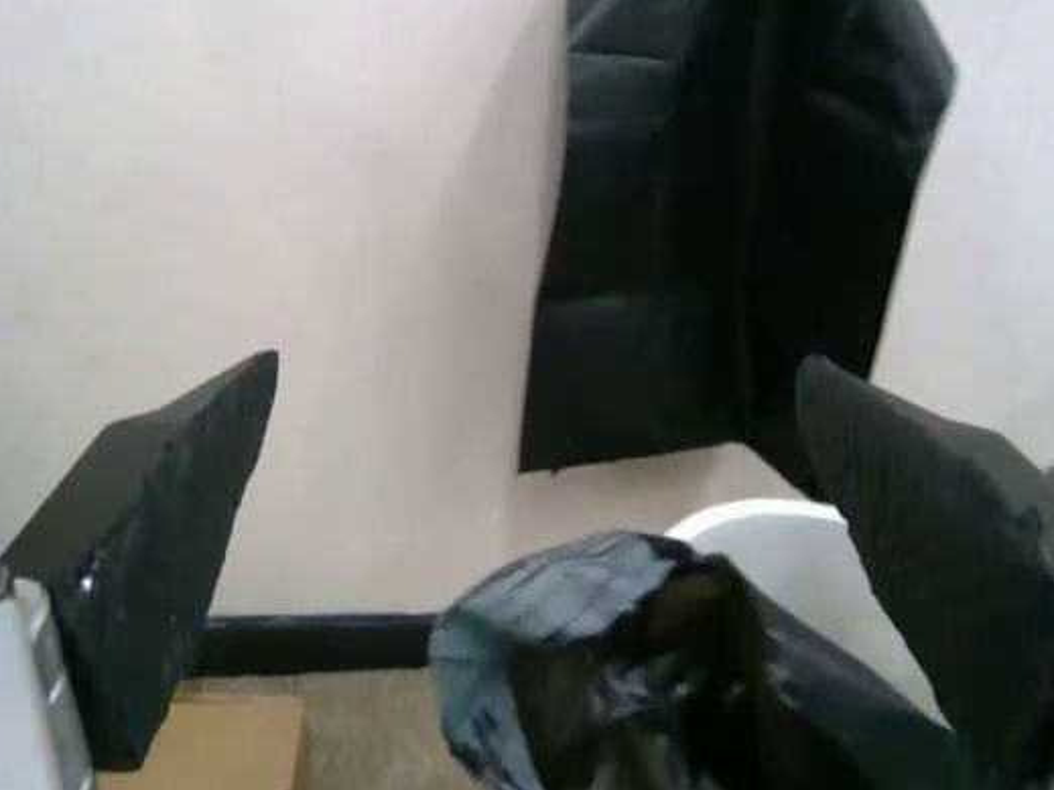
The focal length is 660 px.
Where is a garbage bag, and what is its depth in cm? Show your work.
Location: (762, 76)
Endpoints: (563, 164), (910, 200)
Apparent span = sqrt((910 - 563)^2 + (200 - 164)^2) = 349 px
True span ≈ 23.5 cm
Depth = focal length * true span / apparent span = 660 * 23.5 / 349 = 44.4 cm
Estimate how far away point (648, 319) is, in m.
0.498
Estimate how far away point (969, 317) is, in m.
0.605
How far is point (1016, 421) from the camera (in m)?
0.652
